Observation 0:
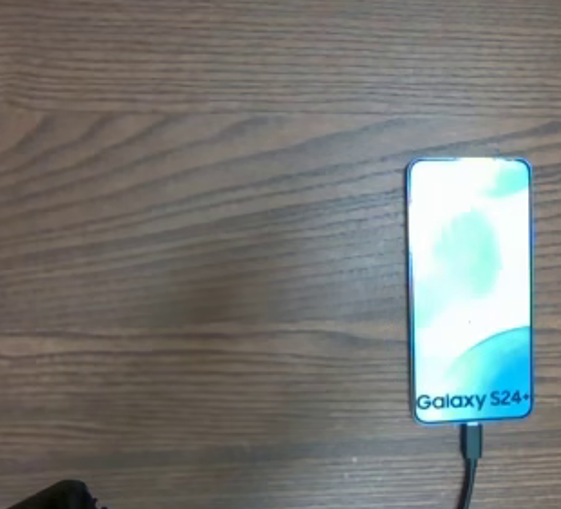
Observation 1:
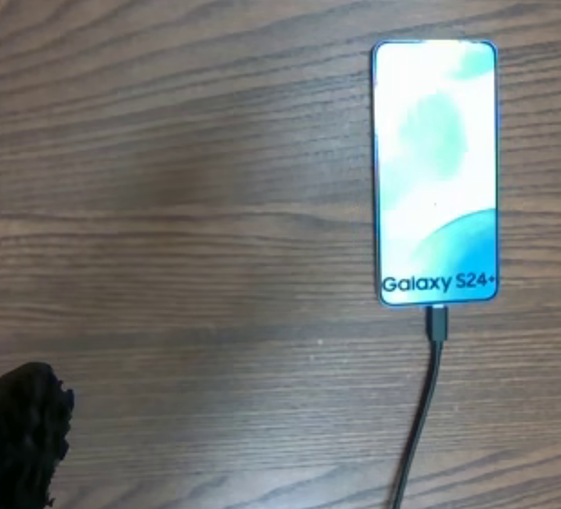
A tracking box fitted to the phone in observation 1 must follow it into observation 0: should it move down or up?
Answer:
Down.
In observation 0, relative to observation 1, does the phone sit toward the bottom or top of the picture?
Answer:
Bottom.
